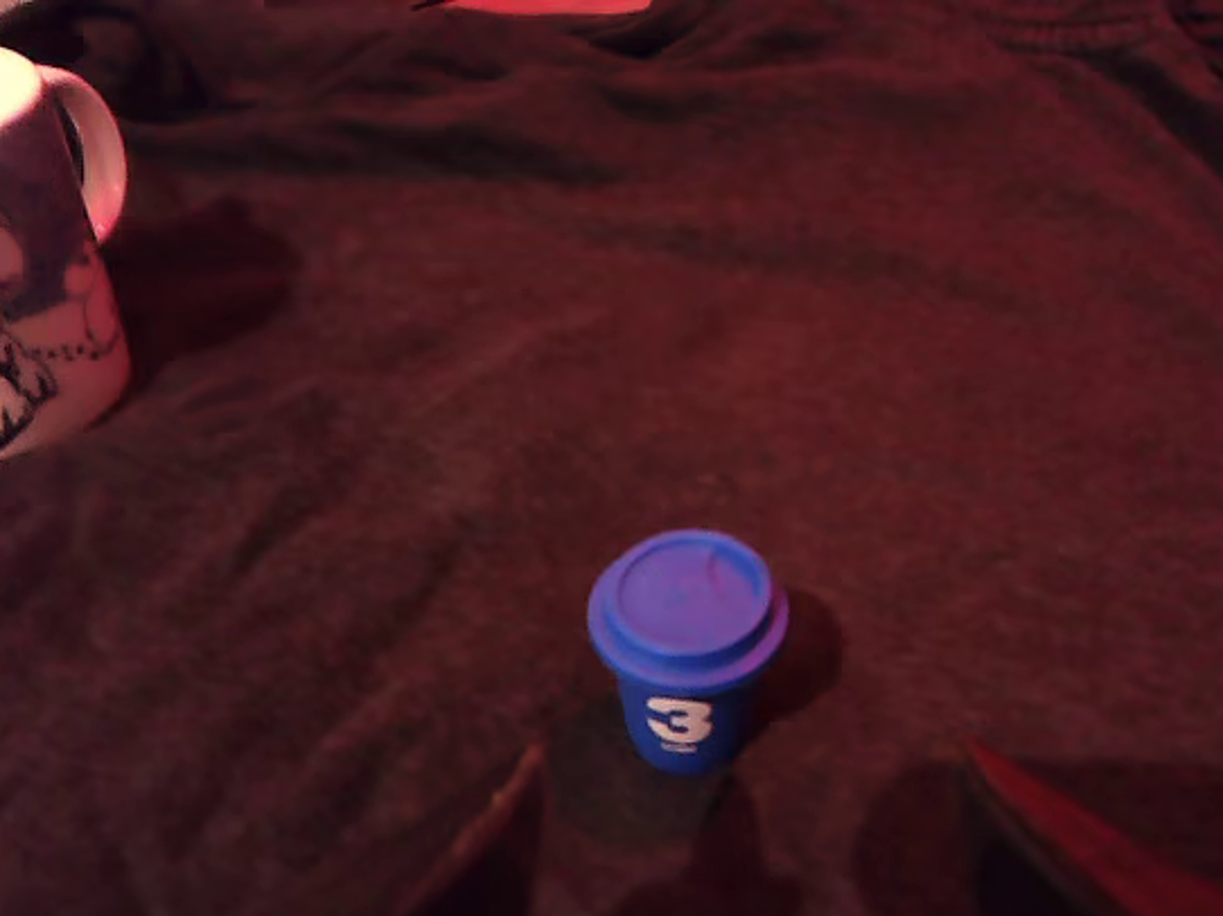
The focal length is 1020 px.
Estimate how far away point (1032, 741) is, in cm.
21.0
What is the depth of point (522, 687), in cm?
21.6
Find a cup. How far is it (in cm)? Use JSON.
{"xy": [32, 249], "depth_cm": 24.2}
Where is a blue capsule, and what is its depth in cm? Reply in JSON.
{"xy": [687, 646], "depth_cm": 17.1}
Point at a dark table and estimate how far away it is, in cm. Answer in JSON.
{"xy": [924, 339], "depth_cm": 31.1}
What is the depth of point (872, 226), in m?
0.348
